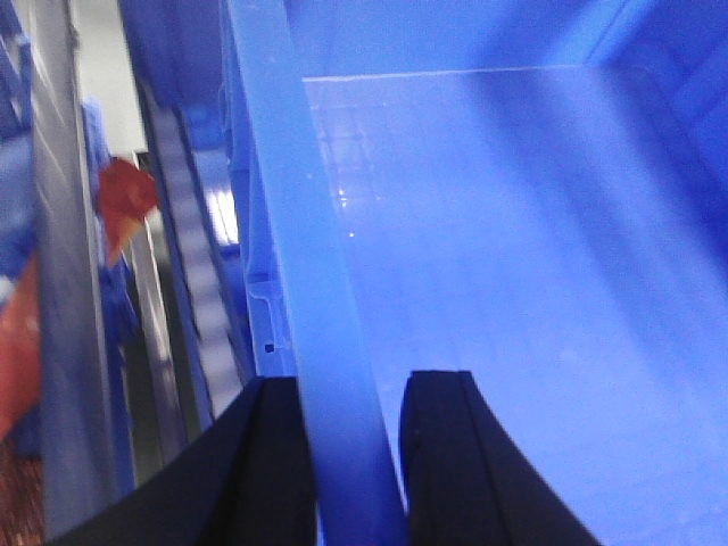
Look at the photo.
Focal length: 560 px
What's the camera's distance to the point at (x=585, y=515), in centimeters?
It's about 26.5 centimeters away.
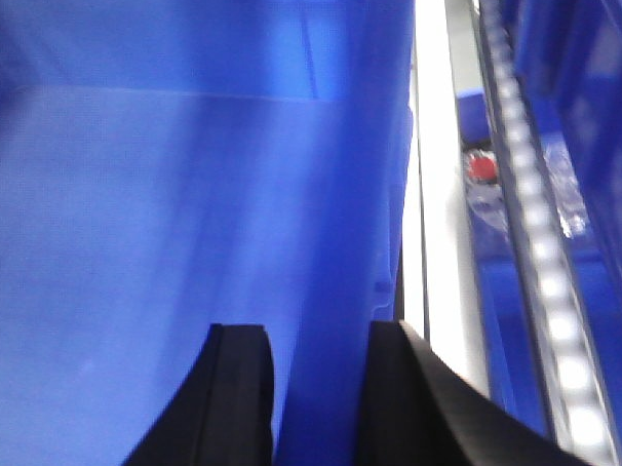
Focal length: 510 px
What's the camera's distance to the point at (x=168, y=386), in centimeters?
It's about 27.4 centimeters away.
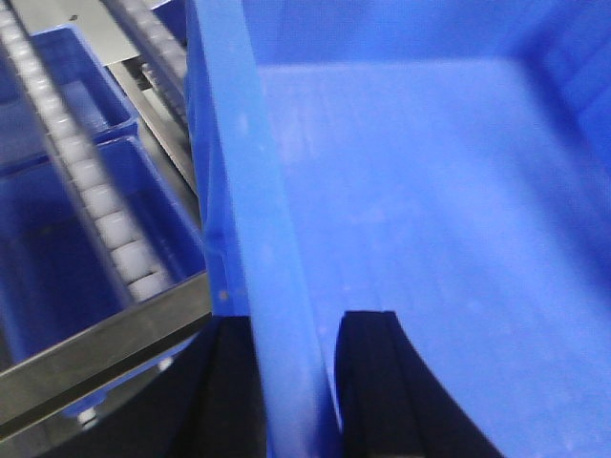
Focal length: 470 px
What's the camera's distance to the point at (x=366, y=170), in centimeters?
It's about 32.2 centimeters away.
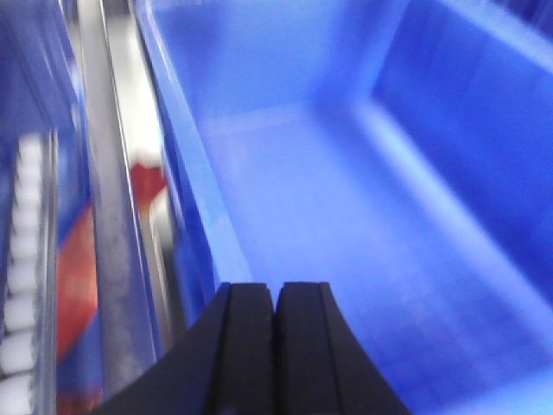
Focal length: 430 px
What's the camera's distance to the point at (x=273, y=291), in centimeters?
It's about 40.9 centimeters away.
